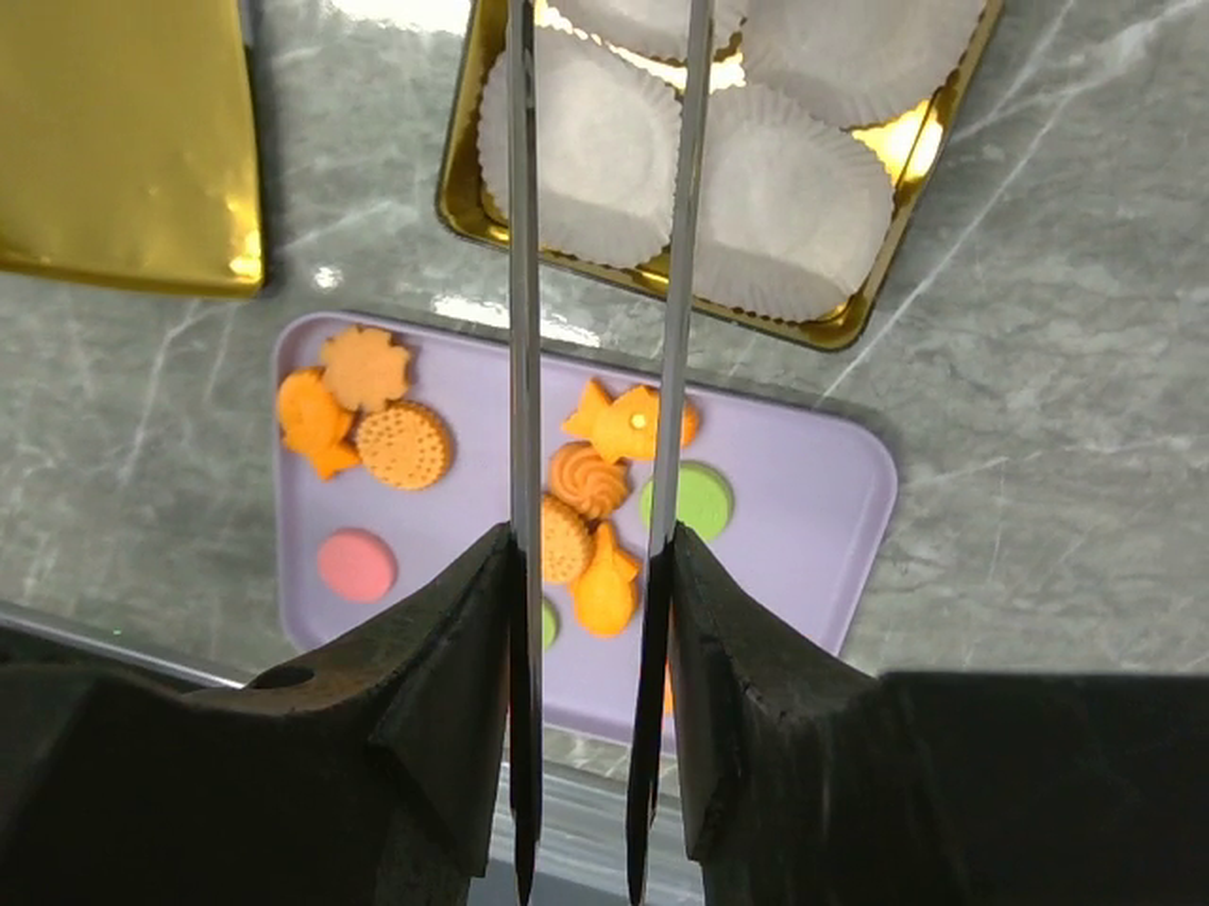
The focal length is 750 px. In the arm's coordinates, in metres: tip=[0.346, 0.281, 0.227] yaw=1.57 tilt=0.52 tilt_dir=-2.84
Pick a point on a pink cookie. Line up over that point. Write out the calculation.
Pink cookie: at (359, 567)
Where the gripper would land: (687, 323)
Error right in the image ≈ -0.176 m
Error up in the image ≈ -0.141 m
Image right, in the arm's axes = (cos(yaw), sin(yaw)) = (cos(1.57), sin(1.57)) = (0.001, 1.000)
Image up, in the arm's axes = (-sin(yaw), cos(yaw)) = (-1.000, 0.001)
Move = error right × image right + error up × image up = -0.176 × (0.001, 1.000) + (-0.141) × (-1.000, 0.001) = (0.141, -0.176) m
Goal = tip + move = (0.346, 0.281) + (0.141, -0.176) = (0.487, 0.105) m
Length of the move = √(0.141² + (-0.176)²) = 0.226 m
Already lined up (within 0.02 m)? 0.226 ≥ 0.02, so no
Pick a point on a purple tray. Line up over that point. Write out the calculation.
Purple tray: at (813, 476)
Where the gripper would land: (687, 323)
Error right in the image ≈ 0.063 m
Error up in the image ≈ -0.071 m
Image right, in the arm's axes = (cos(yaw), sin(yaw)) = (cos(1.57), sin(1.57)) = (0.001, 1.000)
Image up, in the arm's axes = (-sin(yaw), cos(yaw)) = (-1.000, 0.001)
Move = error right × image right + error up × image up = 0.063 × (0.001, 1.000) + (-0.071) × (-1.000, 0.001) = (0.071, 0.063) m
Goal = tip + move = (0.346, 0.281) + (0.071, 0.063) = (0.417, 0.344) m
Length of the move = √(0.071² + 0.063²) = 0.095 m
Already lined up (within 0.02 m)? 0.095 ≥ 0.02, so no
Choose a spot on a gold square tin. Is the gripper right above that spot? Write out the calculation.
Gold square tin: at (127, 146)
Where the gripper would land: (687, 323)
Error right in the image ≈ -0.262 m
Error up in the image ≈ 0.077 m
Image right, in the arm's axes = (cos(yaw), sin(yaw)) = (cos(1.57), sin(1.57)) = (0.001, 1.000)
Image up, in the arm's axes = (-sin(yaw), cos(yaw)) = (-1.000, 0.001)
Move = error right × image right + error up × image up = -0.262 × (0.001, 1.000) + 0.077 × (-1.000, 0.001) = (-0.077, -0.262) m
Goal = tip + move = (0.346, 0.281) + (-0.077, -0.262) = (0.269, 0.019) m
Length of the move = √((-0.077)² + (-0.262)²) = 0.273 m
Lined up (within 0.02 m)? 0.273 ≥ 0.02, so no
